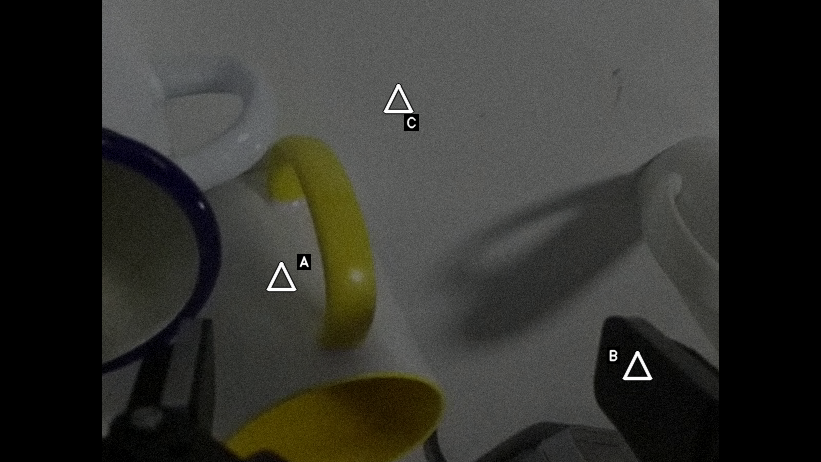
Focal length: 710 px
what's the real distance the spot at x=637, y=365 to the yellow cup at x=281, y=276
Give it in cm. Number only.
11.2
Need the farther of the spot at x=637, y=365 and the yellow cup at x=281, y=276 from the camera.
yellow cup at x=281, y=276
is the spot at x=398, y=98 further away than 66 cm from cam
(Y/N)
N
